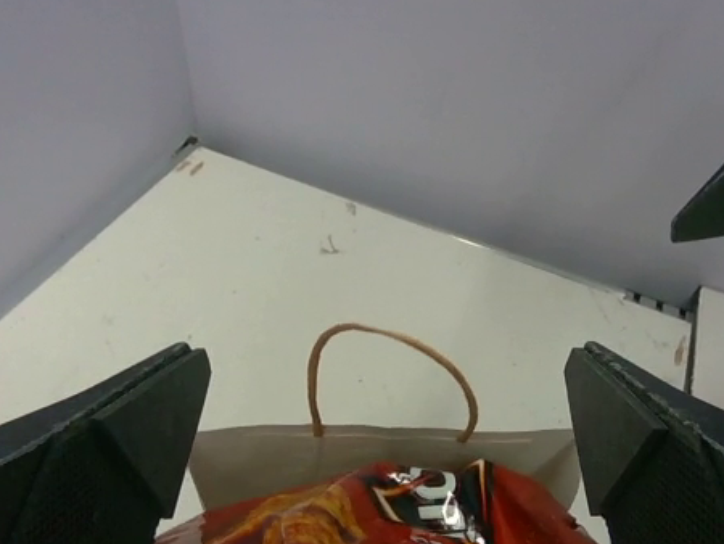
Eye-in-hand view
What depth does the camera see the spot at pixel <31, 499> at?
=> About 86 mm.
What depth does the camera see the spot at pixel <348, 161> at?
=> About 884 mm.
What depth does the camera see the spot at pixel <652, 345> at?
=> About 711 mm.
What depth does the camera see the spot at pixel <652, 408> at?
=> About 106 mm.
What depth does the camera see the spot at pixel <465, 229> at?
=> About 873 mm.
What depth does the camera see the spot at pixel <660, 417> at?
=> About 102 mm.
